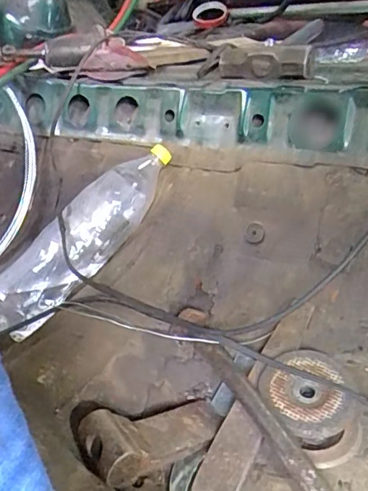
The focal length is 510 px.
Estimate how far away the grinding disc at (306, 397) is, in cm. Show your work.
Opposite edges: (280, 355), (342, 431)
True size ≈ 10.1 cm
Size in pixels = √((342 - 280)² + (431 - 355)²) = 98 px
Depth = focal length · true size / size in pixels = 510 · 10.1 / 98 = 52.6 cm
